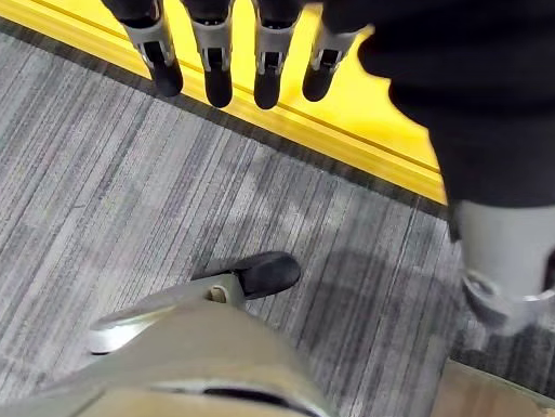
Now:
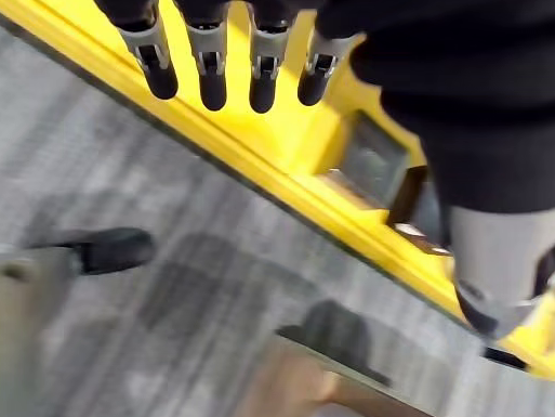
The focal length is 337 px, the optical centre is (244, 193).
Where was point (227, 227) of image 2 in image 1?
[370, 241]
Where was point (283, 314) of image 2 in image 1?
[459, 337]
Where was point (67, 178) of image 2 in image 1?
[212, 211]
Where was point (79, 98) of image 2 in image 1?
[211, 138]
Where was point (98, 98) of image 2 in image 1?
[225, 134]
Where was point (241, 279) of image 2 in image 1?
[397, 297]
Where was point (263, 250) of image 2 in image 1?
[416, 262]
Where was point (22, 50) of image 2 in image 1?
[162, 108]
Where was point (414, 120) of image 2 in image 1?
on the gripper
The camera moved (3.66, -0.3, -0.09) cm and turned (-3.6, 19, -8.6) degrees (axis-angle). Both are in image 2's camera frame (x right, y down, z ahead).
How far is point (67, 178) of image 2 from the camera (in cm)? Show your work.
Match in image 1: (212, 211)
Lens distortion: small
Corrected for the turn = (212, 211) rotated by (3.6, -19, 8.6) degrees = (90, 176)
Shift in x = 90 - 67 = 23 px
Pixels from centre = 90 - 244 = -154 px
Depth = (focal length * move right - pixels from centre * move ahead) / shift = (337 * 3.66 - (-154) * (-0.09)) / 23 = (1233.42 - 13.86) / 23 = 1219.56 / 23 = 53.0 cm
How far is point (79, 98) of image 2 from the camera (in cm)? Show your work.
Match in image 1: (211, 138)
Lens distortion: small
Corrected for the turn = (211, 138) rotated by (3.6, -19, 8.6) degrees = (101, 96)
Shift in x = 101 - 79 = 22 px
Pixels from centre = 101 - 244 = -143 px
Depth = (focal length * move right - pixels from centre * move ahead) / shift = (337 * 3.66 - (-143) * (-0.09)) / 22 = (1233.42 - 12.87) / 22 = 1220.55 / 22 = 55.5 cm
